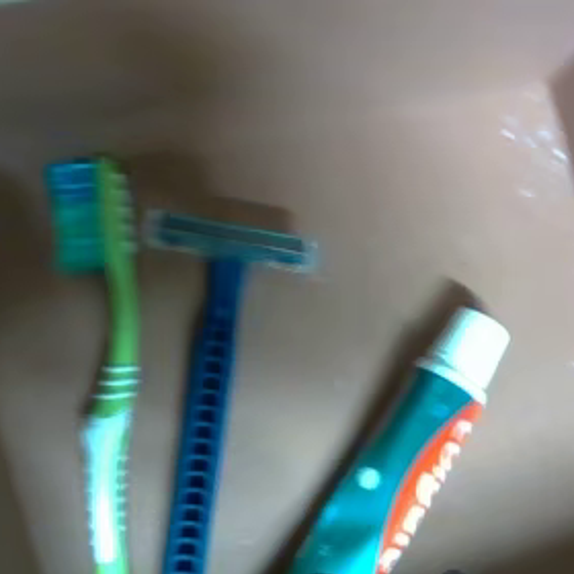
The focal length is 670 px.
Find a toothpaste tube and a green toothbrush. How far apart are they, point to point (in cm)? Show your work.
Toothpaste tube: at (363, 531), depth: about 17.9 cm
Green toothbrush: at (87, 183), depth: about 17.4 cm
Offset across the image: about 11.7 cm
Depth offset = 17.9 - 17.4 = 0.5 cm
Straight-line distance = sqrt(offset across the image^2 + depth offset^2) = sqrt(11.7^2 + 0.5^2) = 11.7 cm
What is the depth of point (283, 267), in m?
0.194
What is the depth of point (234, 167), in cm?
19.0
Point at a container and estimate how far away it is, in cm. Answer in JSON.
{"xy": [564, 160], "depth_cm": 21.8}
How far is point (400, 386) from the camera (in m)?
0.202
